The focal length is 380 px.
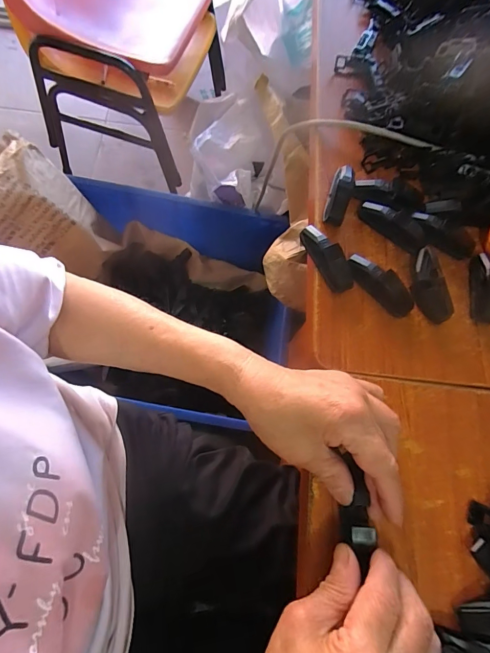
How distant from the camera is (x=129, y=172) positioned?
3.708 ft

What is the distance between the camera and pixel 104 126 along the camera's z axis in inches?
34.32

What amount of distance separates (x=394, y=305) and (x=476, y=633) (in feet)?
0.843

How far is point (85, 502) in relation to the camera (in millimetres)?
266

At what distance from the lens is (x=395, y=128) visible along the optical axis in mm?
434

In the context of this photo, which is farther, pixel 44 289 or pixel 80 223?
pixel 80 223

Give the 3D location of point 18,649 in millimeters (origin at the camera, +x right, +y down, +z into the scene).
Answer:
(-127, 181, 208)

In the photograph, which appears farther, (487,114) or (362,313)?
(487,114)

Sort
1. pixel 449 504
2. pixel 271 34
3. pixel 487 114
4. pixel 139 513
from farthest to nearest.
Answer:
pixel 271 34, pixel 487 114, pixel 139 513, pixel 449 504

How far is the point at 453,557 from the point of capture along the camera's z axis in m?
0.308

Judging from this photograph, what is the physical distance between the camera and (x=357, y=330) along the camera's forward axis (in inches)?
14.41

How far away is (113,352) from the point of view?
331mm

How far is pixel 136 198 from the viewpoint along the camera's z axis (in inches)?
29.51

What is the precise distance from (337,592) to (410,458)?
12.5cm

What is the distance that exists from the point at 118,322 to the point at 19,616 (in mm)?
202

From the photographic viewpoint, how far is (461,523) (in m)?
0.317

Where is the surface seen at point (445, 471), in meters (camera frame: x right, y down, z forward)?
(0.167, 0.121, 0.331)

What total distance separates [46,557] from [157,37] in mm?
903

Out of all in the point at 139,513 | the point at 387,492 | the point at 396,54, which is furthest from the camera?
the point at 396,54

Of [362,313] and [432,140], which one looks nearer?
[362,313]

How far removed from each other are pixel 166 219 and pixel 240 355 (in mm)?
581

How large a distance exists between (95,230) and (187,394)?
38.3 cm

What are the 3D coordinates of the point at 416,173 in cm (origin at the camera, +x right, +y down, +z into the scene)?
(19.3, -17.4, 44.4)
